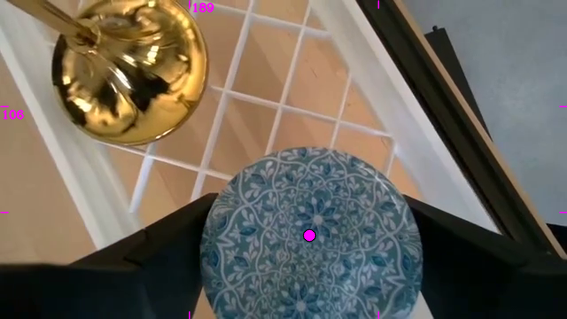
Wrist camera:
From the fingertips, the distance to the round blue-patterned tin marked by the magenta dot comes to 1.2 in.
